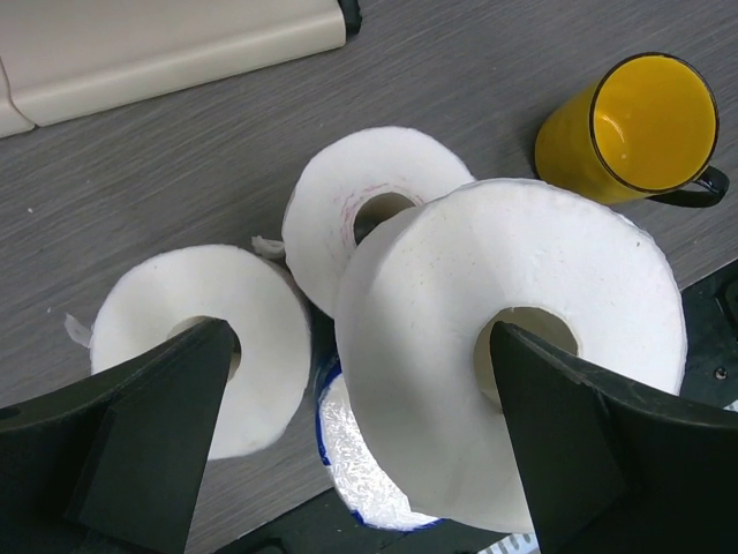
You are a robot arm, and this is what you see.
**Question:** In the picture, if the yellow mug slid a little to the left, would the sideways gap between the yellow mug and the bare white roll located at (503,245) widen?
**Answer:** no

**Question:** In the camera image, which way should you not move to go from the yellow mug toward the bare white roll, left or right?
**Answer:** right

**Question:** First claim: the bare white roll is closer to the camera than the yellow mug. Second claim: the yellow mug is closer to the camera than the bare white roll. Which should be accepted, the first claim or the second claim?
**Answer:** the first claim

